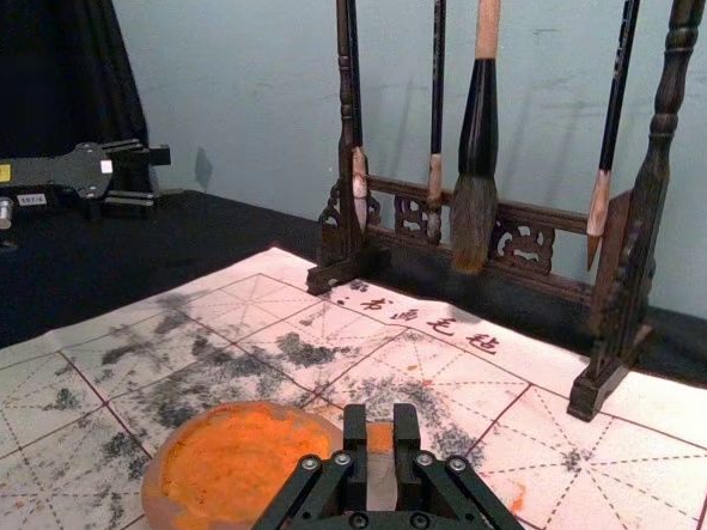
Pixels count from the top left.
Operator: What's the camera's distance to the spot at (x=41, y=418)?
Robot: 29.9 centimetres
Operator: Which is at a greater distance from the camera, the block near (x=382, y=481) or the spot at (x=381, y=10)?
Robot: The spot at (x=381, y=10)
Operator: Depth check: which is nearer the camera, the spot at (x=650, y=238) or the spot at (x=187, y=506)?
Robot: The spot at (x=187, y=506)
